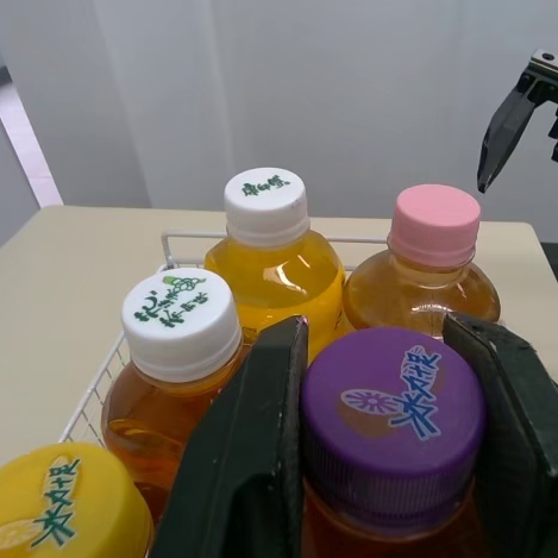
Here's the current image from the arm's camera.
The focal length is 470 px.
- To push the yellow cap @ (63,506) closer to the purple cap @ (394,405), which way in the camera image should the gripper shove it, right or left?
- right
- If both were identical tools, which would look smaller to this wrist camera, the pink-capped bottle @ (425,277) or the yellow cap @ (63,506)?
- the pink-capped bottle
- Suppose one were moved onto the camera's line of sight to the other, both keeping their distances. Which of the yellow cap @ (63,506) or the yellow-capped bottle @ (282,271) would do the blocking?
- the yellow cap
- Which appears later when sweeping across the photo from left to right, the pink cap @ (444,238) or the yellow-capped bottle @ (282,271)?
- the pink cap
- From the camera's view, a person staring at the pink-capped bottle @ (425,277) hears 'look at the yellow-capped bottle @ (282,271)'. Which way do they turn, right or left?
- left
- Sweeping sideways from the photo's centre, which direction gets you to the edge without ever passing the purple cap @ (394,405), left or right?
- left
